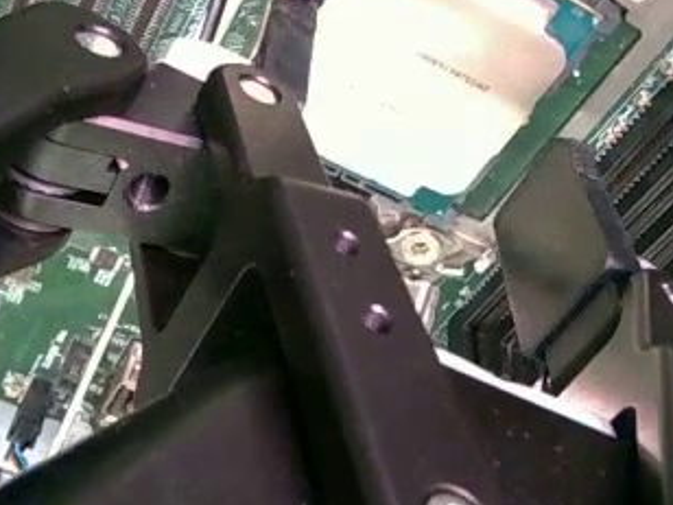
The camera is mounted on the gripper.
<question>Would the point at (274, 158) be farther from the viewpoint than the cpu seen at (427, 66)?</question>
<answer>No.</answer>
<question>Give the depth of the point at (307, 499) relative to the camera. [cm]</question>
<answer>7.0 cm.</answer>
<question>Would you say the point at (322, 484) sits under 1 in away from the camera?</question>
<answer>No.</answer>
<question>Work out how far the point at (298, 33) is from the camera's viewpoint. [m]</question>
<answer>0.139 m.</answer>
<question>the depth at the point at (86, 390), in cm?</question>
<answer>22.9 cm.</answer>
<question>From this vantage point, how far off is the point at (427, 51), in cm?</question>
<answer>14.9 cm.</answer>
